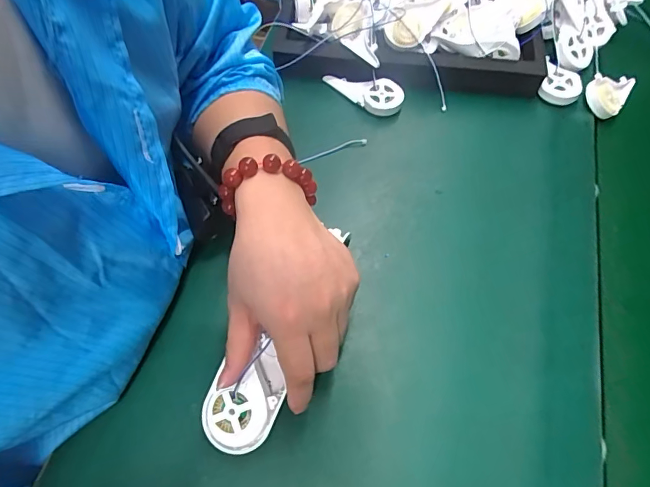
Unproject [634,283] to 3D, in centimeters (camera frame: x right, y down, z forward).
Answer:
(29.8, 3.8, 41.6)

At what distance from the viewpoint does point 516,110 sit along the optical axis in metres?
0.486

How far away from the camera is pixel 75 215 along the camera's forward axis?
0.840 feet

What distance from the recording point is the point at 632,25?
541mm

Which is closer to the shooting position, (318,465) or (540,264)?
(318,465)

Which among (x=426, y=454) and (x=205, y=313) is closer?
(x=426, y=454)

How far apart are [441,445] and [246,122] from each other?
29.1cm

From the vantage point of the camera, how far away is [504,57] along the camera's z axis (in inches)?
18.49

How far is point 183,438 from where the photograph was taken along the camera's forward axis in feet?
1.072

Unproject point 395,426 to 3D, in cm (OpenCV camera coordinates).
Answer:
(5.4, 14.1, 33.4)

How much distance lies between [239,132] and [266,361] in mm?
180

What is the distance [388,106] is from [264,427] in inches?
13.40

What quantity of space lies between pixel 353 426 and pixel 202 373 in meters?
0.126

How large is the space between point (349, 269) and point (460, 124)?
0.255 metres

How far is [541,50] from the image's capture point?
47.3 cm

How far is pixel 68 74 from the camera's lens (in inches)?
8.38

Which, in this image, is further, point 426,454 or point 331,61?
point 331,61

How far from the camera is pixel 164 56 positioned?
0.281 metres

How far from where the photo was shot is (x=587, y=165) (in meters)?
0.443

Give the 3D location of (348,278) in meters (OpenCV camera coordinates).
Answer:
(0.016, 0.025, 0.307)

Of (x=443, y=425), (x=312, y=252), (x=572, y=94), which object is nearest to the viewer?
(x=312, y=252)

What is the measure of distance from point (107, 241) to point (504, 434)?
31.5cm

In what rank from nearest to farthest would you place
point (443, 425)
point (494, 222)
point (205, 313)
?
point (443, 425)
point (205, 313)
point (494, 222)
